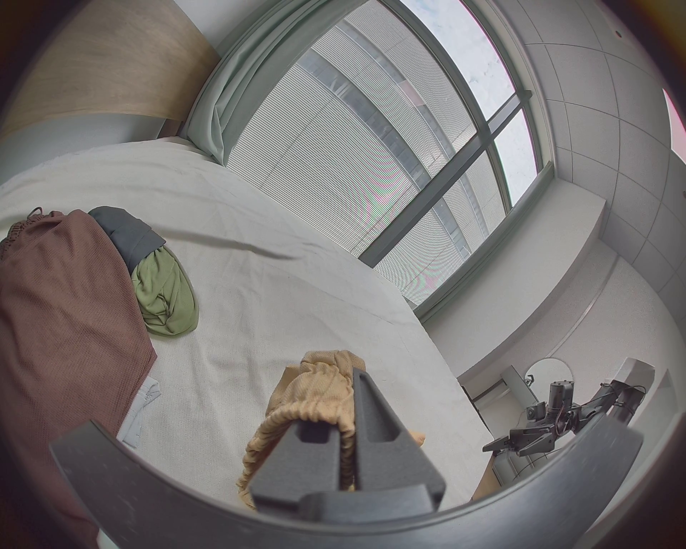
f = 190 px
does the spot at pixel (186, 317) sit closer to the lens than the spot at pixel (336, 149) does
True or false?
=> true
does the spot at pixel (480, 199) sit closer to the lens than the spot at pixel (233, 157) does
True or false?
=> false
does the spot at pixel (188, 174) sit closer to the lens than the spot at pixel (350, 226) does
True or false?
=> true
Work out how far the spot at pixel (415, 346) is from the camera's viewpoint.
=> It's 0.855 m away.
